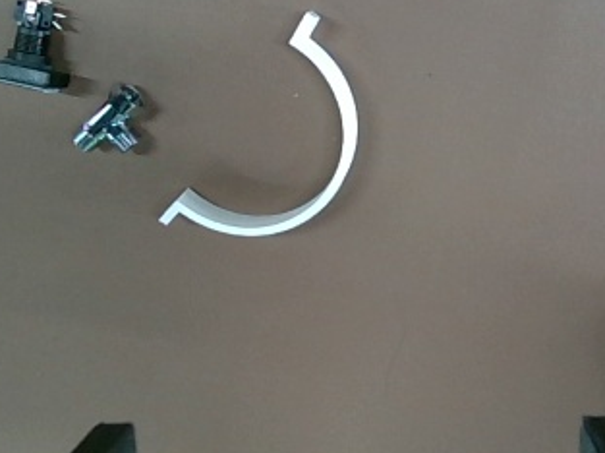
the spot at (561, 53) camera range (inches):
20
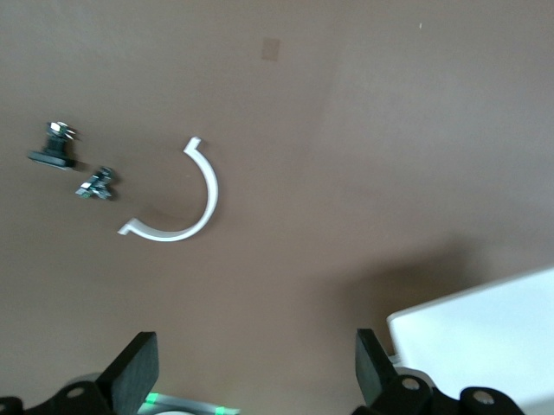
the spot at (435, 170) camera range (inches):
21
